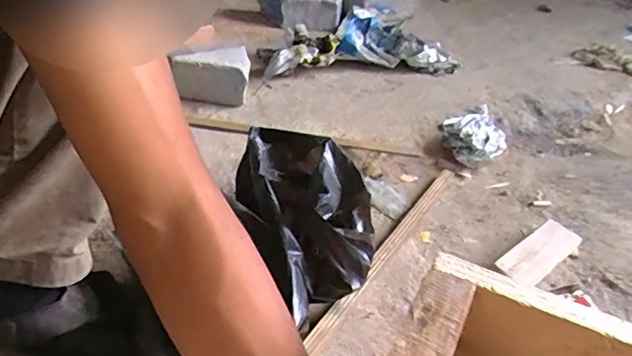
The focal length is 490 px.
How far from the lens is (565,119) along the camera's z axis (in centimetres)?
100.4

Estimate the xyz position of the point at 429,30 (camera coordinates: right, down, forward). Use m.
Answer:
(0.305, -0.394, 1.313)

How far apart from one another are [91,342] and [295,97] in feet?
1.802

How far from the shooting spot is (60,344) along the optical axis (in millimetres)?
465

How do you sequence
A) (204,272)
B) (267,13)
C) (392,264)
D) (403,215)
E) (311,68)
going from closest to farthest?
1. (204,272)
2. (392,264)
3. (403,215)
4. (311,68)
5. (267,13)

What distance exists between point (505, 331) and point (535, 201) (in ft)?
1.714

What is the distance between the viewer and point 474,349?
0.339 m

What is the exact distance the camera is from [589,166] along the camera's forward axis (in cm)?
88.6

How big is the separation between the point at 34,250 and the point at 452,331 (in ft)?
1.183

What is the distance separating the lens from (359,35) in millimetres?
1061

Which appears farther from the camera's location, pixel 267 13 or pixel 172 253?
pixel 267 13

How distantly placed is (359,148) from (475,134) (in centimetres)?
20.5

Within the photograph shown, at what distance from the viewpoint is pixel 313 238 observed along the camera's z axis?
0.555m

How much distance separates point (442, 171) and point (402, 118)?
0.140 m

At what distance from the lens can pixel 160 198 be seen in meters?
0.297

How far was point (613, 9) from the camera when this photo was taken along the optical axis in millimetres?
1776

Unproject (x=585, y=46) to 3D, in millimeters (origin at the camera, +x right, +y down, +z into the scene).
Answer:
(700, -342, 1269)

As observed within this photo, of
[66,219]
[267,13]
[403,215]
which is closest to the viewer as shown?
[66,219]

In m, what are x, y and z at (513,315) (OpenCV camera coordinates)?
(0.126, 0.087, 0.310)

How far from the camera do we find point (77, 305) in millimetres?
473

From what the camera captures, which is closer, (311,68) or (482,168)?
(482,168)

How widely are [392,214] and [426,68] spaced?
43.7 centimetres
